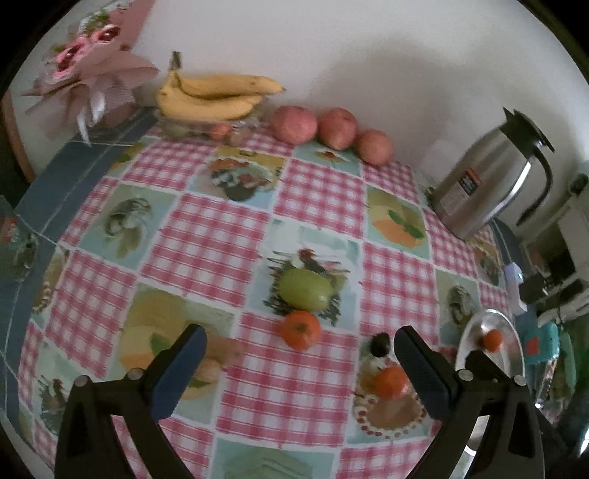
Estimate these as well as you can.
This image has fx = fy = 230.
Input: Tell me the distance from the camera to the small orange fruit located at (301,328).
Output: Somewhere near 18.8 centimetres.
Input: width check, the small orange fruit located at (301,328) vs 2.1 centimetres: is it wider
Write 1 for yes and 0 for no.
Output: 1
